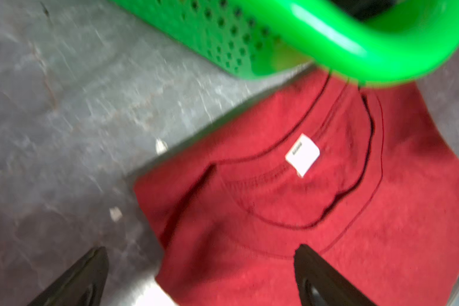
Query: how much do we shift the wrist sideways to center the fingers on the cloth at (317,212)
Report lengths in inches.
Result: 3.6in to the right
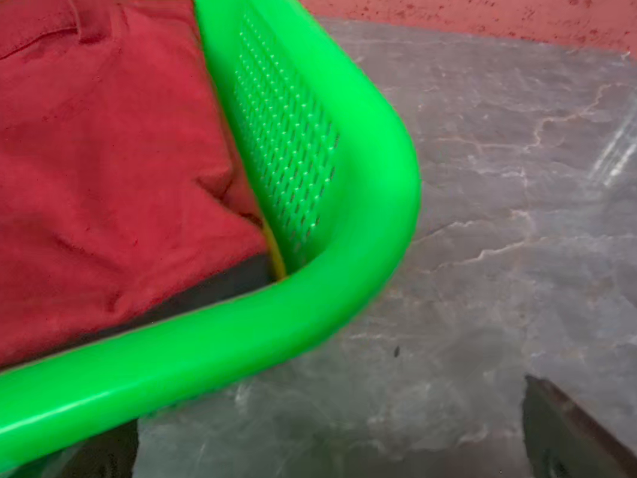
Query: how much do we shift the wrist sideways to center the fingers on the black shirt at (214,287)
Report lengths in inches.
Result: 1.4in to the left
